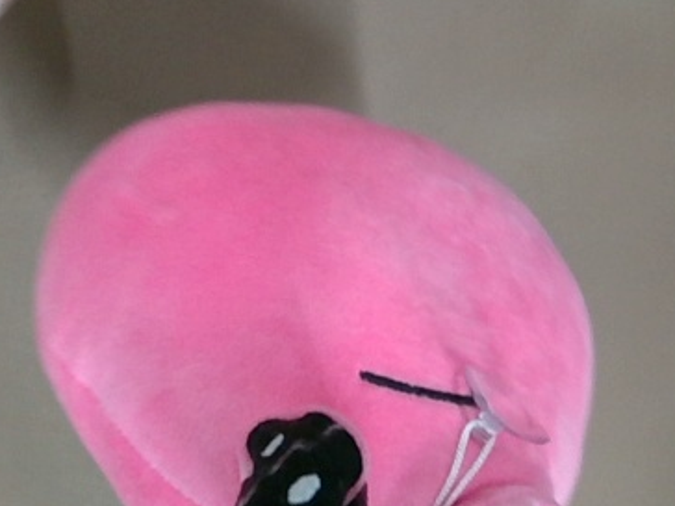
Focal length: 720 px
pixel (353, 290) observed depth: 20 cm
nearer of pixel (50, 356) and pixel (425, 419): pixel (425, 419)
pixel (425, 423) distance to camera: 17 cm
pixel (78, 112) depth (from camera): 39 cm
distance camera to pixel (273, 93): 41 cm
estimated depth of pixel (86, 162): 40 cm
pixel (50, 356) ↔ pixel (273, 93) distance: 24 cm
